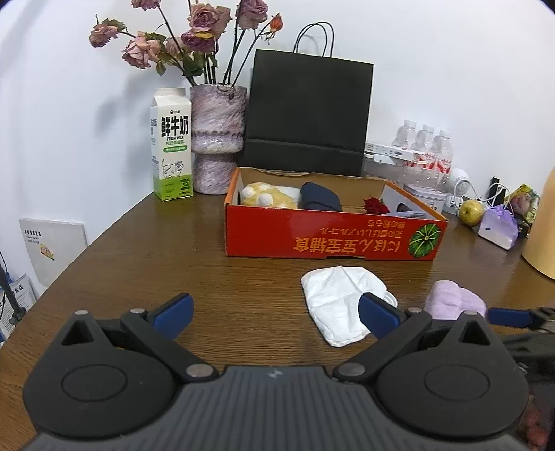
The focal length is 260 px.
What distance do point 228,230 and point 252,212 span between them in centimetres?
3.8

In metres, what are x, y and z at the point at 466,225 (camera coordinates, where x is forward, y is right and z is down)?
(0.549, 0.502, -0.016)

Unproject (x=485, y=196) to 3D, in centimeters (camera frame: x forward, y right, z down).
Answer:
(67.3, 72.2, -12.0)

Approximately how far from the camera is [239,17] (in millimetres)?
351

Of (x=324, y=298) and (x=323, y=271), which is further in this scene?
(x=323, y=271)

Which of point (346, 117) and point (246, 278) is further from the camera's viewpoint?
point (346, 117)

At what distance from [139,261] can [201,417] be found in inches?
12.17

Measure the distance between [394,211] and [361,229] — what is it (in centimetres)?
21.4

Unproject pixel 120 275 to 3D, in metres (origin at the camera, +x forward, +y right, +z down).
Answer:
(0.272, -0.191, 0.054)

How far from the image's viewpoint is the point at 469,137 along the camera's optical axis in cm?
60.0

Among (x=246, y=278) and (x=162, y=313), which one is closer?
(x=162, y=313)

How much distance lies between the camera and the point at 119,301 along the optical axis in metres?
0.233

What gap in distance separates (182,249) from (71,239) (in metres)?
0.718

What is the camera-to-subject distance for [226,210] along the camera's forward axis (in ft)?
0.999

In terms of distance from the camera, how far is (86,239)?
733mm

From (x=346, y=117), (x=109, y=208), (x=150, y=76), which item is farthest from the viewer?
(x=109, y=208)

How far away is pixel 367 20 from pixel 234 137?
480 millimetres

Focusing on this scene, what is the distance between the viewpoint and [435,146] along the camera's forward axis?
0.607 metres

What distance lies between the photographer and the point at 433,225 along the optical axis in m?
0.335

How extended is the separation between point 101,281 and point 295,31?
66.0 centimetres

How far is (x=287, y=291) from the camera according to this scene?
28.2cm

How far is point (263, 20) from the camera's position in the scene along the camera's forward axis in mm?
362

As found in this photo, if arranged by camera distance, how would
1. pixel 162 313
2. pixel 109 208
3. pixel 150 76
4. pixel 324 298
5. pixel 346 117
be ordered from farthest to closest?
1. pixel 109 208
2. pixel 150 76
3. pixel 346 117
4. pixel 324 298
5. pixel 162 313
